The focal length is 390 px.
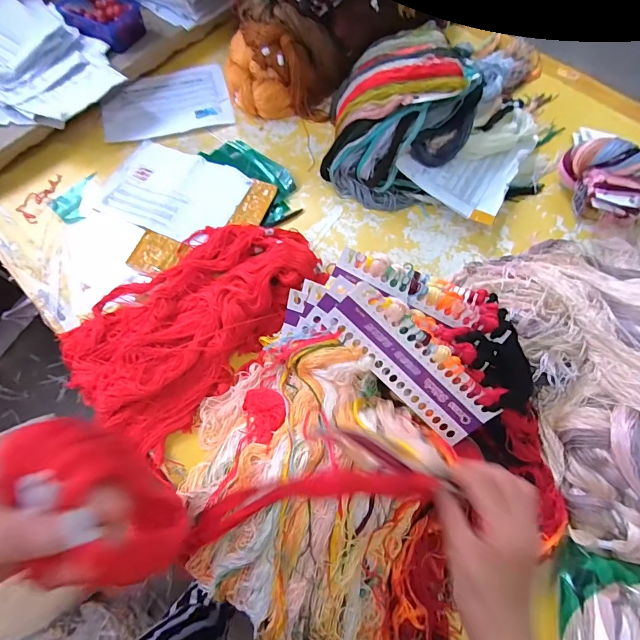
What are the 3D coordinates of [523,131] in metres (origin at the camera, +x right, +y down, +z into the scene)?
(0.403, -0.374, 0.770)

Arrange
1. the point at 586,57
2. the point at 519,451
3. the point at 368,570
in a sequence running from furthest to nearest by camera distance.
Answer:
the point at 586,57 → the point at 519,451 → the point at 368,570

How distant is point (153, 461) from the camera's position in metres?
0.578

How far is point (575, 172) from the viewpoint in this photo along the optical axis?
0.743 meters

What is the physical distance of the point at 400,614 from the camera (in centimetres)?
48.4

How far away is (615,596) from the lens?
1.605 ft

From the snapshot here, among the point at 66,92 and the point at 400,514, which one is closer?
the point at 400,514

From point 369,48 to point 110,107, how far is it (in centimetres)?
59.5

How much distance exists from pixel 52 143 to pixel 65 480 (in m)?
0.912

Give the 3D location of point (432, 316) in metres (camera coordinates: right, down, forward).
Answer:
(0.151, -0.005, 0.520)

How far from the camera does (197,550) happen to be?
0.497m

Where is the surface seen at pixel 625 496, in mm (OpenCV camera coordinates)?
(429, 249, 546)

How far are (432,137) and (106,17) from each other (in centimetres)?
80.4

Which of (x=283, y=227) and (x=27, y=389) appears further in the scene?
(x=27, y=389)

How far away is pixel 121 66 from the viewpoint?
35.33 inches

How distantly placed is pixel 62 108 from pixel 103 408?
659 mm

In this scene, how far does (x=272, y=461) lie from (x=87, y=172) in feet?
2.389

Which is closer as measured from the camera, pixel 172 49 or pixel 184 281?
pixel 184 281

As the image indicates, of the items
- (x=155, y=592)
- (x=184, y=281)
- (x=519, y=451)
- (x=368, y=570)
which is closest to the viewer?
(x=368, y=570)

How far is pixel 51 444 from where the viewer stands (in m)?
0.199

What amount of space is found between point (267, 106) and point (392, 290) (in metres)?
0.591

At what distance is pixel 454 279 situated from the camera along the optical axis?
27.08 inches

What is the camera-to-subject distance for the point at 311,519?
48.9 centimetres
